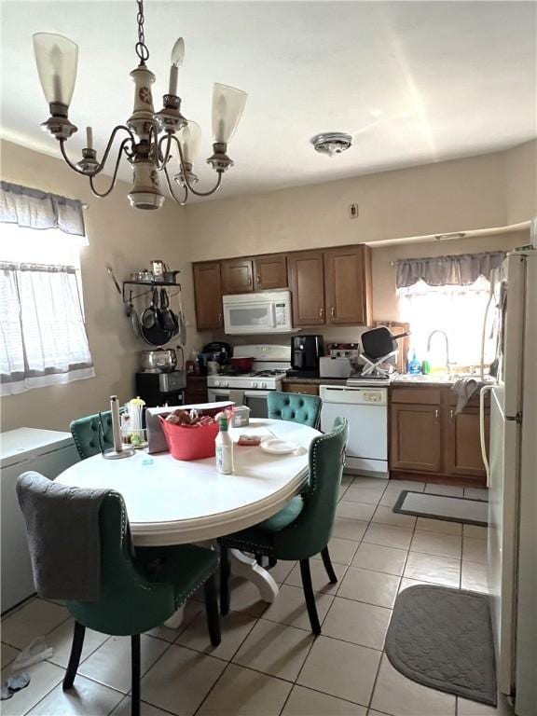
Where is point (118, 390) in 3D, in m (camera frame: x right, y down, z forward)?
(-1.29, 0.28, 3.62)

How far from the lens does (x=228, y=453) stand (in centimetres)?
185

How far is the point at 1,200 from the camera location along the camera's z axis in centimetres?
260

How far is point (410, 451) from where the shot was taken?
3566 mm

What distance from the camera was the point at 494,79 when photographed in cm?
222

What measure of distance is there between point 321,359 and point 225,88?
105 inches

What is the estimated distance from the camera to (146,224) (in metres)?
3.94

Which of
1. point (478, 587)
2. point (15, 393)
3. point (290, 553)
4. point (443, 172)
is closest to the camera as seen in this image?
point (290, 553)

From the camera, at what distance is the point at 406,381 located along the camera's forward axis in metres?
3.52

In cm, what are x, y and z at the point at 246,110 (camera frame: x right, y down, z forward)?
(-13, -146, 247)

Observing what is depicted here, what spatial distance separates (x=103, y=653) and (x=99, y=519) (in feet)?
3.18

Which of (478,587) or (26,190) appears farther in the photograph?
(26,190)

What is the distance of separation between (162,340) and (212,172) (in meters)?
1.53

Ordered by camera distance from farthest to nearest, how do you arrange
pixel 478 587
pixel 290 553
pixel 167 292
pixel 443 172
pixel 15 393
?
1. pixel 167 292
2. pixel 443 172
3. pixel 15 393
4. pixel 478 587
5. pixel 290 553

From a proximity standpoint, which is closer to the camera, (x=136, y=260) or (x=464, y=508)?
(x=464, y=508)

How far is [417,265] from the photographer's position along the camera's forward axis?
391cm

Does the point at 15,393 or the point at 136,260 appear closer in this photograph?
the point at 15,393

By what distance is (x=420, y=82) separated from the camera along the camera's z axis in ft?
7.23

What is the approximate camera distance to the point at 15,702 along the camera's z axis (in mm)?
1652

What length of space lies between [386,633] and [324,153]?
3006mm

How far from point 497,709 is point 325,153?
3.22 meters

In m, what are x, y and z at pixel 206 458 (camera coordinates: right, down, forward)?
(-0.31, 0.50, 2.07)

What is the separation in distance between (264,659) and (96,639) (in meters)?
0.81
